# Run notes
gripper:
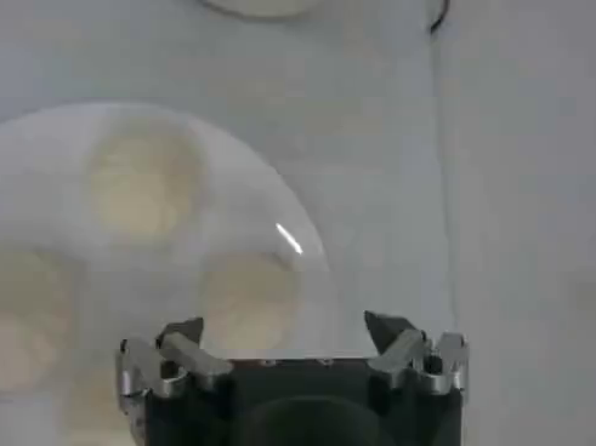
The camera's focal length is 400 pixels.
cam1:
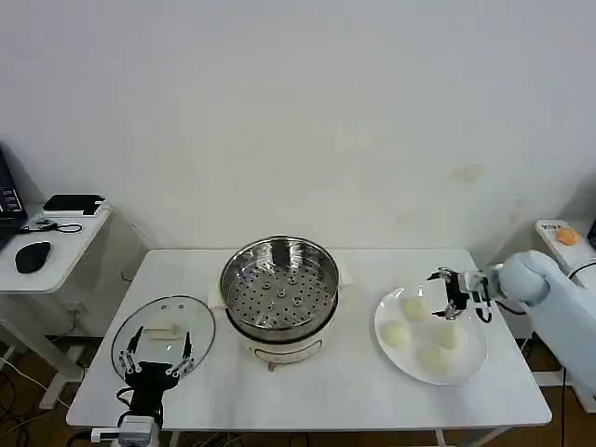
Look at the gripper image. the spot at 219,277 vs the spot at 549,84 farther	the spot at 549,84
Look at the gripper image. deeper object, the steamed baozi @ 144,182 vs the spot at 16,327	the steamed baozi @ 144,182
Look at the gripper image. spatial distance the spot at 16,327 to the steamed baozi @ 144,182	0.13 m
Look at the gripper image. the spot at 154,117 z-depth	0.29 m
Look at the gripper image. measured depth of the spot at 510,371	0.41 m
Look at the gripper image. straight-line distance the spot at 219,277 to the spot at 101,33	0.21 m
